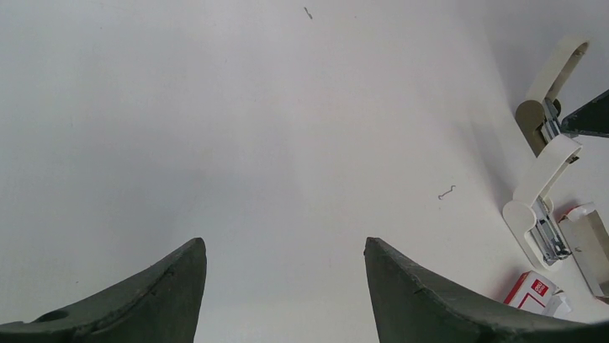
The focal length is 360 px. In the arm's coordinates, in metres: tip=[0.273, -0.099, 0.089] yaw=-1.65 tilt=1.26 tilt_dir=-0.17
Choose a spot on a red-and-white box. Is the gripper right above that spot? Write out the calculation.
Red-and-white box: at (536, 295)
Where the gripper would land: (248, 278)
Offset right in the image ≈ 0.210 m
Offset up in the image ≈ -0.006 m
Image right, in the arm's axes = (cos(yaw), sin(yaw)) = (cos(-1.65), sin(-1.65)) = (-0.079, -0.997)
Image up, in the arm's axes = (-sin(yaw), cos(yaw)) = (0.997, -0.079)
Move = offset right × image right + offset up × image up = 0.210 × (-0.079, -0.997) + (-0.006) × (0.997, -0.079) = (-0.023, -0.209) m
Goal = tip + move = (0.273, -0.099) + (-0.023, -0.209) = (0.250, -0.308) m
Length of the move = √((-0.023)² + (-0.209)²) = 0.210 m
Lined up (within 0.02 m)? 0.210 ≥ 0.02, so no
